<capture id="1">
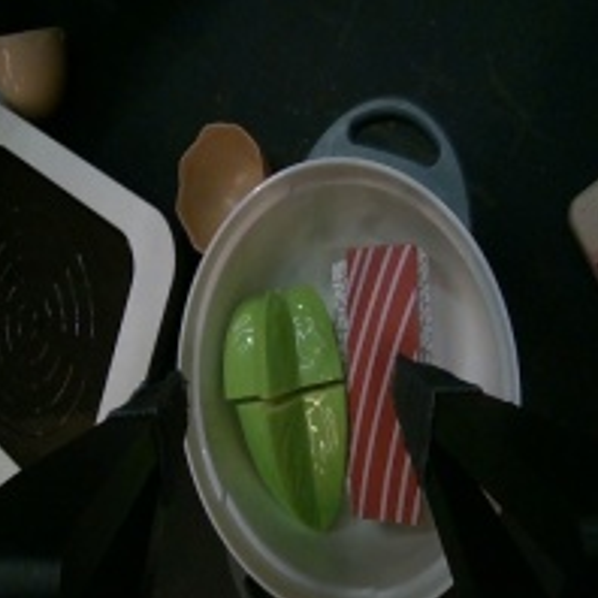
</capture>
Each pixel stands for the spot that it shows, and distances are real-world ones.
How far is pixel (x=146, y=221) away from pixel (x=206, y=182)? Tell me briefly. Between pixel (x=146, y=221) and pixel (x=206, y=182), the distance is 34 millimetres.
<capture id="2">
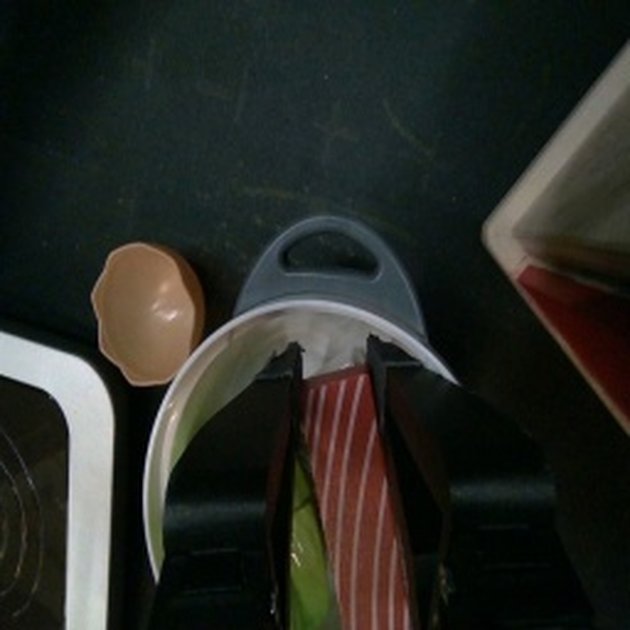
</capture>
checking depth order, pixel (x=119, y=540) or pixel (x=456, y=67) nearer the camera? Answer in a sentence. Looking at pixel (x=119, y=540) and pixel (x=456, y=67), what sits nearer the lens is pixel (x=456, y=67).
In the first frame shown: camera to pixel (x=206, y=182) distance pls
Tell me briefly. Pixel (x=206, y=182) is at a depth of 218 millimetres.
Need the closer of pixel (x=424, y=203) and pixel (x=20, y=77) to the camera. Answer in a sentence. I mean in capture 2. Of pixel (x=424, y=203) and pixel (x=20, y=77), the one in front from the camera's view is pixel (x=424, y=203).
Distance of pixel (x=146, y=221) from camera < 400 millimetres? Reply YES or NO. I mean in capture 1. YES
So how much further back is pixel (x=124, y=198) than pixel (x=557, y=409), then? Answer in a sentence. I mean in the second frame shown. From the viewpoint, pixel (x=124, y=198) is farther than pixel (x=557, y=409) by approximately 21 millimetres.
